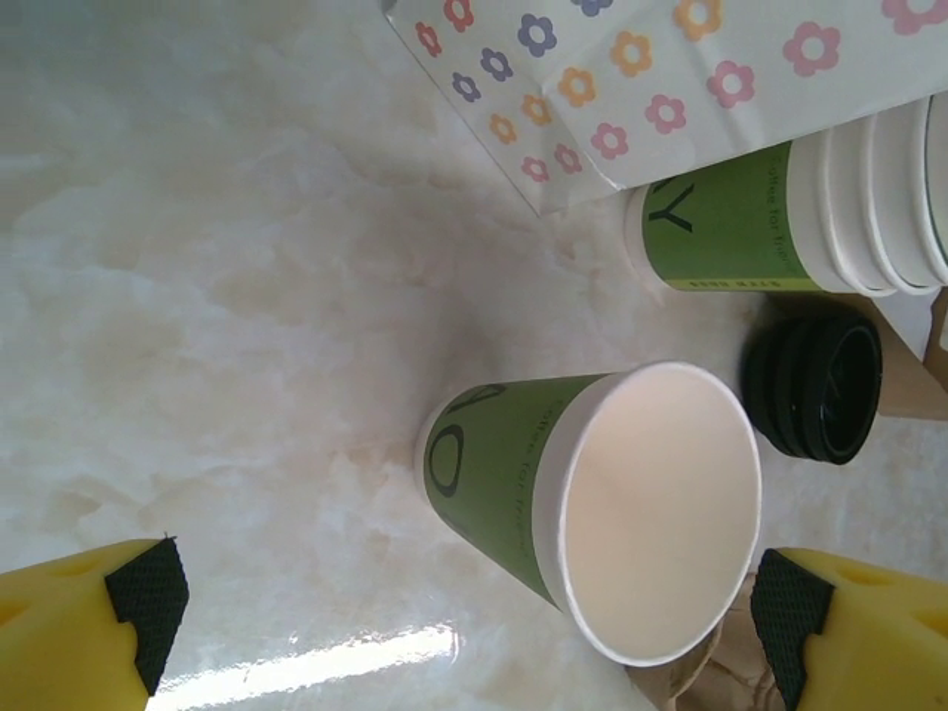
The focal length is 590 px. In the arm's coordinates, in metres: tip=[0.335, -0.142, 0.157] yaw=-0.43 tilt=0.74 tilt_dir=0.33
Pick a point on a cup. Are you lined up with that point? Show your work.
Cup: pixel (611, 488)
Spot straight below the gripper: (251, 461)
Offset right in the picture ≈ 0.128 m
Offset up in the picture ≈ -0.013 m
Picture right, in the arm's axes = (cos(yaw), sin(yaw)) = (cos(-0.43), sin(-0.43)) = (0.909, -0.417)
Picture up, in the arm's axes = (-sin(yaw), cos(yaw)) = (0.417, 0.909)
Move = offset right × picture right + offset up × picture up = 0.128 × (0.909, -0.417) + (-0.013) × (0.417, 0.909) = (0.111, -0.065) m
New position = tip + move = (0.335, -0.142) + (0.111, -0.065) = (0.446, -0.207) m
Length of the move = √(0.111² + (-0.065)²) = 0.129 m
Lined up (within 0.02 m)? 0.129 ≥ 0.02, so no
